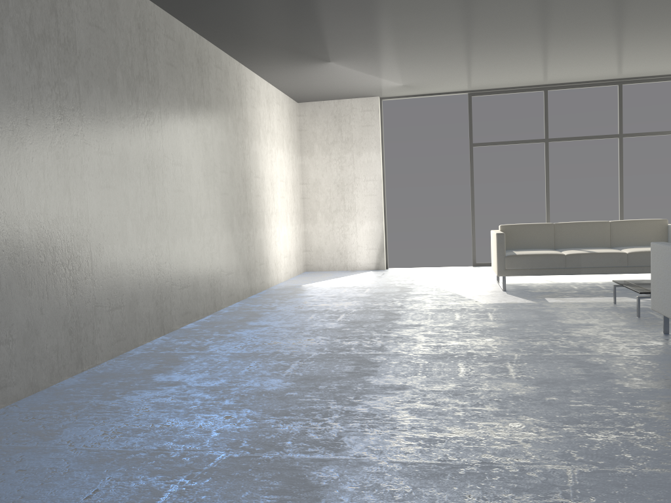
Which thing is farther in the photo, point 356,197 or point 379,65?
point 356,197

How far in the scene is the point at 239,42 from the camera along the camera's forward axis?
17.9 feet

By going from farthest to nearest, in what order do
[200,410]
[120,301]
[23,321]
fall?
[120,301]
[23,321]
[200,410]

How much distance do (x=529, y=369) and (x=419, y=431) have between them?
41.4 inches

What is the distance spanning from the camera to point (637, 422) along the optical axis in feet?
7.48

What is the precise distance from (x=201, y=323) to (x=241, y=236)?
1460mm

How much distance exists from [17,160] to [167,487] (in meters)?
1.93

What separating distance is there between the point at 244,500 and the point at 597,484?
42.8 inches

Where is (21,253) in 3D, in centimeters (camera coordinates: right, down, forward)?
(-159, 1, 295)

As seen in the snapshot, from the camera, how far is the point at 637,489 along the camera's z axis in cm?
175

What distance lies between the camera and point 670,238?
6.04 metres

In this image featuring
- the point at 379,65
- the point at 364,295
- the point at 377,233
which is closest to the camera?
the point at 364,295

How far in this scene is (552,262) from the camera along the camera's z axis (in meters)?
5.76

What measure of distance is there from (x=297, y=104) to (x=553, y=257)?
14.7 feet

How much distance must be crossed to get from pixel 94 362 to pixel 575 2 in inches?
179

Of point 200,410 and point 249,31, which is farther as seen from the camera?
point 249,31

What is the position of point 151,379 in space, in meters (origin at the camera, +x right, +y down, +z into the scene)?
(-1.01, 0.70, 3.19)

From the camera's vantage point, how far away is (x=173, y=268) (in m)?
4.56

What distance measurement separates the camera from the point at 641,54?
21.4ft

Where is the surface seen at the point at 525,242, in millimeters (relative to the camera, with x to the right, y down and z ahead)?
(2081, -97, 6375)

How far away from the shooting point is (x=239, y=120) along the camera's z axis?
20.1 feet

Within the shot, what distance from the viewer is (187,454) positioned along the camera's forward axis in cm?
215

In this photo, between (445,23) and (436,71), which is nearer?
(445,23)
